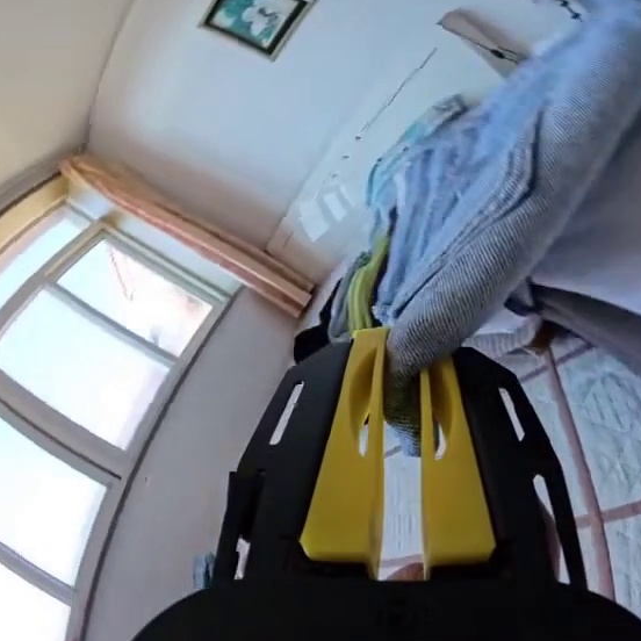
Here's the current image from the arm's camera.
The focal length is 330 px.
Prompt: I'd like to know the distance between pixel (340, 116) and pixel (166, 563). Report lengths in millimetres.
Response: Roughly 2277 millimetres in a straight line.

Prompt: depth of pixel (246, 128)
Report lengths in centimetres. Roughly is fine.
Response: Somewhere near 181 centimetres.

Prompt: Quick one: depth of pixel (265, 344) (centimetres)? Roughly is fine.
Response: It's 192 centimetres away.

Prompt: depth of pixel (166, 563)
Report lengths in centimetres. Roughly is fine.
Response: The depth is 107 centimetres.

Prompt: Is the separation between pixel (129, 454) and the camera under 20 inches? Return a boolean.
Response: False

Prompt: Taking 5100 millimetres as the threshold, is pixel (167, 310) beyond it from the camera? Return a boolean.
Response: False

